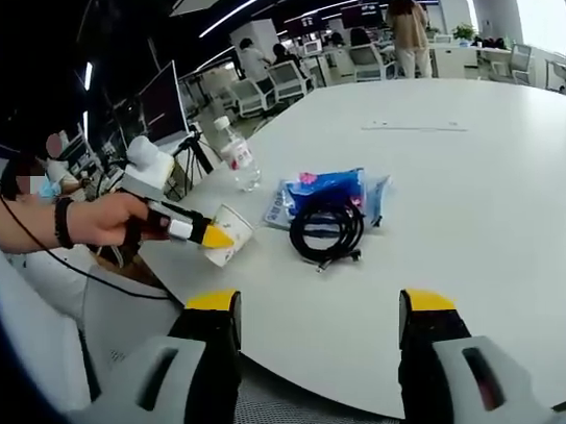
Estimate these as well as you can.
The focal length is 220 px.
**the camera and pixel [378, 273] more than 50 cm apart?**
No

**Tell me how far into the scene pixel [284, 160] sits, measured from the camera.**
55.4 cm

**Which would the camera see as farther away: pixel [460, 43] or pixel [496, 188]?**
Pixel [460, 43]

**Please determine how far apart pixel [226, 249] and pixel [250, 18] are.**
623.0 cm

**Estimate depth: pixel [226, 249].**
31.3 cm

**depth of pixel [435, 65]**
185.4 cm

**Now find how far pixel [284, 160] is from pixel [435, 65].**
291.5 cm

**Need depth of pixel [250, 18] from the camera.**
397.0 cm

